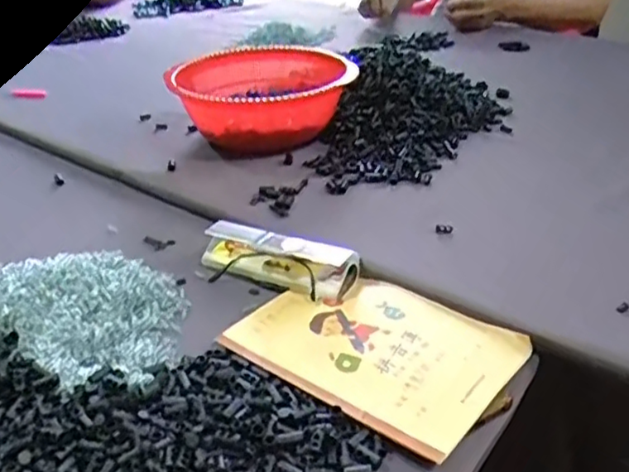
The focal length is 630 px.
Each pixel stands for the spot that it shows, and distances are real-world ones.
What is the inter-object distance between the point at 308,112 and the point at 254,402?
17.24 inches

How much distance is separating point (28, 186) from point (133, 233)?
0.690 ft

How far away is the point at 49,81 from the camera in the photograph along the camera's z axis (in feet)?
3.895

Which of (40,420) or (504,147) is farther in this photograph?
(504,147)

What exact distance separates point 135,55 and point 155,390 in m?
1.046

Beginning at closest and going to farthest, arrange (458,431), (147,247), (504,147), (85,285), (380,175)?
(458,431), (85,285), (147,247), (380,175), (504,147)

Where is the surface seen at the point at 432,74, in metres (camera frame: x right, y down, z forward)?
(0.169, -0.231, 0.903)

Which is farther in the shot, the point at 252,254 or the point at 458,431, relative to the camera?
the point at 252,254

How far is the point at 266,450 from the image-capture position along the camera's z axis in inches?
16.51

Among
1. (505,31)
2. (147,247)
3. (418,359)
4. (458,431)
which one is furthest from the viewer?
(505,31)

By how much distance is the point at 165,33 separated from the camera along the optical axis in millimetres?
1477

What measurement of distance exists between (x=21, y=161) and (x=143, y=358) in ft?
1.626

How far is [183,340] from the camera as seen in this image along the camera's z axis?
0.534 metres

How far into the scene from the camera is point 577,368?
0.484m

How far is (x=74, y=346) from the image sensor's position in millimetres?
519

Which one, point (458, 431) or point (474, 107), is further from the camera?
point (474, 107)

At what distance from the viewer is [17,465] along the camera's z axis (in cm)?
41.1

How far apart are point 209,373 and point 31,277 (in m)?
0.218

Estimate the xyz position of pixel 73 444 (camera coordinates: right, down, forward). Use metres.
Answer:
(-0.162, 0.139, 0.423)

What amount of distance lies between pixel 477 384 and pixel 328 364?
11.1cm

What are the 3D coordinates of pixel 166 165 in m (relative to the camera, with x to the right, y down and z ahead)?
(-0.190, -0.091, 0.811)

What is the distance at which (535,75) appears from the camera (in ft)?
4.002

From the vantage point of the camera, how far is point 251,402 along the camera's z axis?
454 mm
